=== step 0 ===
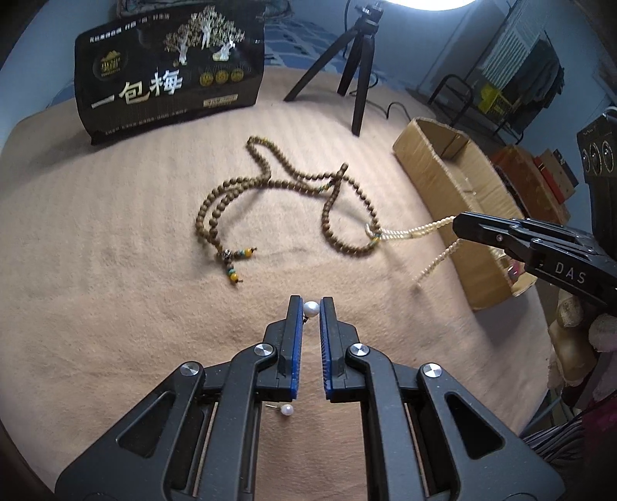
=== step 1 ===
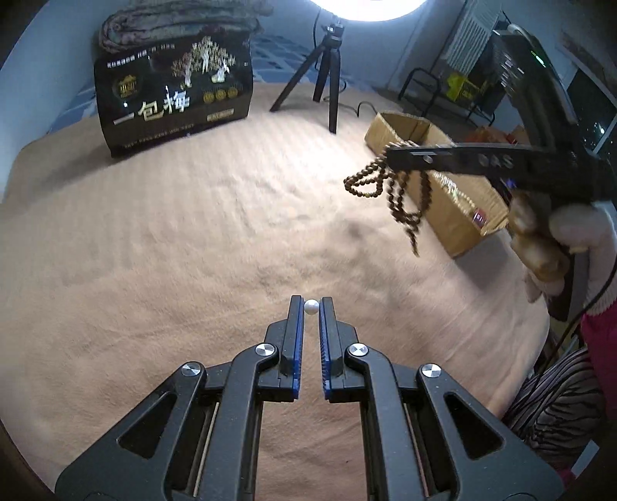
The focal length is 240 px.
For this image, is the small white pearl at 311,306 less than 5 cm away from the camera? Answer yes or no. No
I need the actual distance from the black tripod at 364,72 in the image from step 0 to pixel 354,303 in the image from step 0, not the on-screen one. It's about 30.2 cm.
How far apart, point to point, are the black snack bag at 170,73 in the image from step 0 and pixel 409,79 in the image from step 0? That's roughly 214.4 cm.
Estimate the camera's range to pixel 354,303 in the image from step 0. Depth: 19.2 cm.
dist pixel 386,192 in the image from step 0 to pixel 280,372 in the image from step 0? About 24.7 cm apart.
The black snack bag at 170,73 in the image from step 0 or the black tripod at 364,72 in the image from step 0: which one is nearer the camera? the black snack bag
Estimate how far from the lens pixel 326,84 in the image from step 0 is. Maybe 39.4 cm.
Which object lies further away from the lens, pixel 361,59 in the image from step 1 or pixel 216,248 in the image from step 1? Probably pixel 361,59 in the image from step 1.
